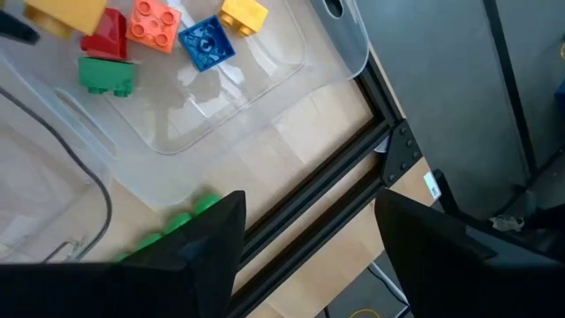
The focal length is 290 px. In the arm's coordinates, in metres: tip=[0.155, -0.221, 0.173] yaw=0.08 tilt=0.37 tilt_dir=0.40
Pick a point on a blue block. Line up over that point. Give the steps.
Blue block: at (203, 39)
Where the gripper would land: (229, 135)
Error right in the image ≈ -0.022 m
Error up in the image ≈ 0.082 m
Image right, in the arm's axes = (cos(yaw), sin(yaw)) = (cos(0.08), sin(0.08)) = (0.997, 0.080)
Image up, in the arm's axes = (-sin(yaw), cos(yaw)) = (-0.080, 0.997)
Move = error right × image right + error up × image up = -0.022 × (0.997, 0.080) + 0.082 × (-0.080, 0.997) = (-0.028, 0.080) m
Goal = tip + move = (0.155, -0.221) + (-0.028, 0.080) = (0.127, -0.141) m
Distance to move = √((-0.028)² + 0.080²) = 0.085 m
Lined up already (within 0.02 m)? 0.085 ≥ 0.02, so no
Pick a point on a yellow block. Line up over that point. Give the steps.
Yellow block: at (242, 14)
Where the gripper would land: (229, 135)
Error right in the image ≈ 0.006 m
Error up in the image ≈ 0.098 m
Image right, in the arm's axes = (cos(yaw), sin(yaw)) = (cos(0.08), sin(0.08)) = (0.997, 0.080)
Image up, in the arm's axes = (-sin(yaw), cos(yaw)) = (-0.080, 0.997)
Move = error right × image right + error up × image up = 0.006 × (0.997, 0.080) + 0.098 × (-0.080, 0.997) = (-0.002, 0.098) m
Goal = tip + move = (0.155, -0.221) + (-0.002, 0.098) = (0.153, -0.123) m
Distance to move = √((-0.002)² + 0.098²) = 0.098 m
Lined up already (within 0.02 m)? 0.098 ≥ 0.02, so no
